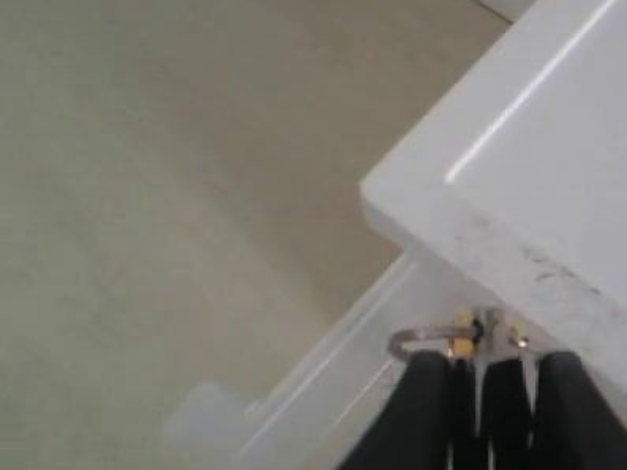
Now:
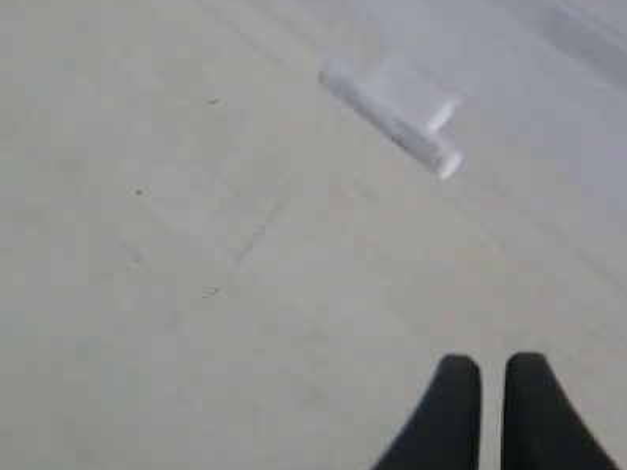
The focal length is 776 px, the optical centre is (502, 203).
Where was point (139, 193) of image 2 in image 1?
out of view
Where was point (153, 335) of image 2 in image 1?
out of view
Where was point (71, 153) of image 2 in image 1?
out of view
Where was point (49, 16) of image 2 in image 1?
[147, 356]
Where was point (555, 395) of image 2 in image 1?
on the gripper
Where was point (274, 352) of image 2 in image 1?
out of view
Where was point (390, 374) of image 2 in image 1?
out of view
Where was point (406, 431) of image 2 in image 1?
on the gripper
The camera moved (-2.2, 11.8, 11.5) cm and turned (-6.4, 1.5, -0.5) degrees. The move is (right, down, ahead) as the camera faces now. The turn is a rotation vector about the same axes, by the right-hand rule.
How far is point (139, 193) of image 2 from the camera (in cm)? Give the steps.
Same point in image 1: out of view, so can't triangulate
Estimated depth ≈ 31.5 cm
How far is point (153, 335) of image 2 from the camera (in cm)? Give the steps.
Same point in image 1: out of view, so can't triangulate
Estimated depth ≈ 29.4 cm
